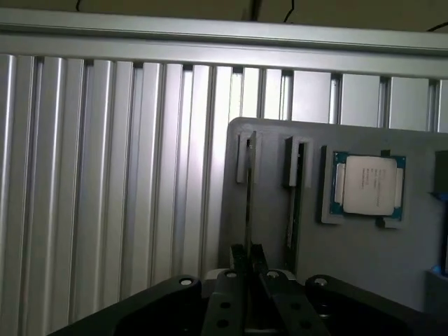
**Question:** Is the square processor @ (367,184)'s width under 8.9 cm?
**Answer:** Yes.

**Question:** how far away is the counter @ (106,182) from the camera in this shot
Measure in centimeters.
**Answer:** Somewhere near 21.9 cm.

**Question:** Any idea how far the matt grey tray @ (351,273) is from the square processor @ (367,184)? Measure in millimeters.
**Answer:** About 71 mm.

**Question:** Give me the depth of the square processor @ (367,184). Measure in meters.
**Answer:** It's 0.198 m away.

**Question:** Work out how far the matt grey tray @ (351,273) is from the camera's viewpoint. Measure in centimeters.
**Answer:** Looks like 21.1 cm.

